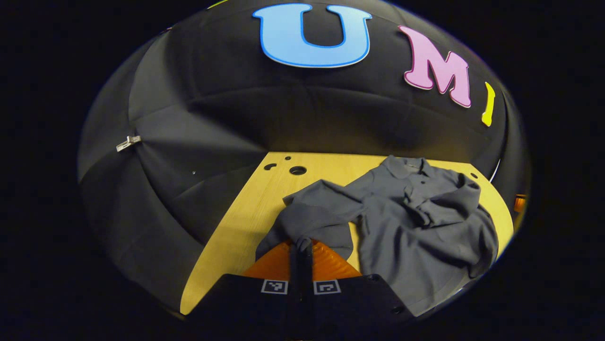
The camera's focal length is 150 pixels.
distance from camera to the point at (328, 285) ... 6.0 centimeters
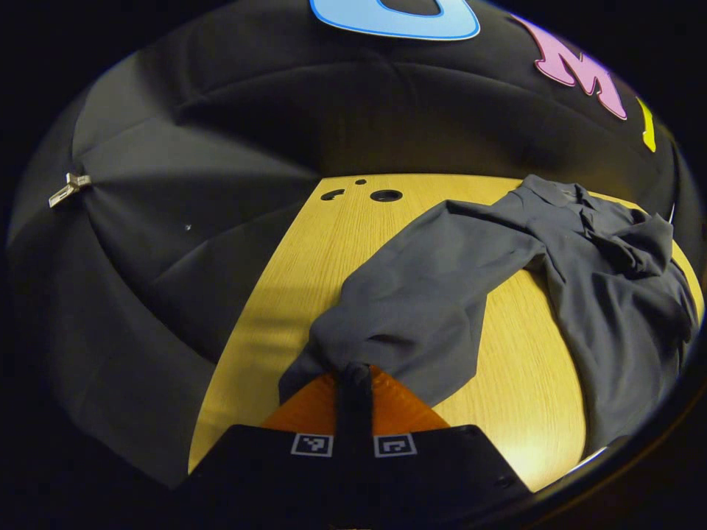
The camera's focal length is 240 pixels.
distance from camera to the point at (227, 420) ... 11.9 centimeters
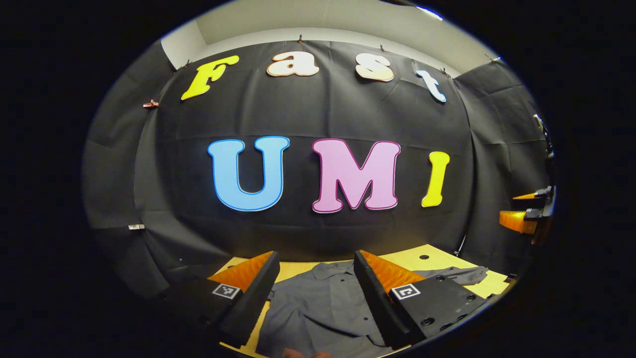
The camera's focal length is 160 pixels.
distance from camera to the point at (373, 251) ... 68.2 centimeters
